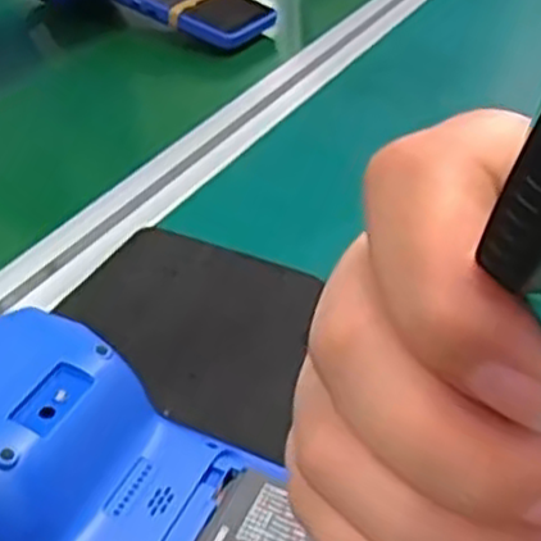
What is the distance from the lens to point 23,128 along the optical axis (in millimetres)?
760

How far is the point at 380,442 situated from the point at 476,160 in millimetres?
48

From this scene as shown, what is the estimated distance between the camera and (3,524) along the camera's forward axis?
264 millimetres

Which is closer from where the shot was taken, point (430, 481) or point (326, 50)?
point (430, 481)

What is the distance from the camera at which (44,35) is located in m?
0.758

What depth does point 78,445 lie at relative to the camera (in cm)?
27.8

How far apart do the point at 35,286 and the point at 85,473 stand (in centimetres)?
18.3

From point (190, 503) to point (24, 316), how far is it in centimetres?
9.0

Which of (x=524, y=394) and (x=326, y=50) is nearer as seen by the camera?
(x=524, y=394)

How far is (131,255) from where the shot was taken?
1.431 feet

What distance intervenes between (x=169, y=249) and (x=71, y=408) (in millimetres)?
169

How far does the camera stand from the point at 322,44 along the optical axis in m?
0.729

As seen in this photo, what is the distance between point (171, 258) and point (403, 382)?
30.2cm

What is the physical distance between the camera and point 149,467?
29.6 centimetres

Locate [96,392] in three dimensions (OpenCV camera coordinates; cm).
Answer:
(-5.8, 4.1, 29.0)

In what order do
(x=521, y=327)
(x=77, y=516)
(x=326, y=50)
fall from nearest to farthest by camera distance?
(x=521, y=327), (x=77, y=516), (x=326, y=50)

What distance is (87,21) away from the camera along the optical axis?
2.456ft

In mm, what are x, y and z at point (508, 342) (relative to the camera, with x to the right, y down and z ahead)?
(35, 11, 131)

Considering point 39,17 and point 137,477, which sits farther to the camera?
point 39,17

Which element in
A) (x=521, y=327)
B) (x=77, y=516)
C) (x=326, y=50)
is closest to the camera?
(x=521, y=327)

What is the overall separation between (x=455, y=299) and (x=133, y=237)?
0.335 meters

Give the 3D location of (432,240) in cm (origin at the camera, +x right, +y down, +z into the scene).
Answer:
(2.4, -0.5, 13.2)

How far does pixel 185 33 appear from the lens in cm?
68.6
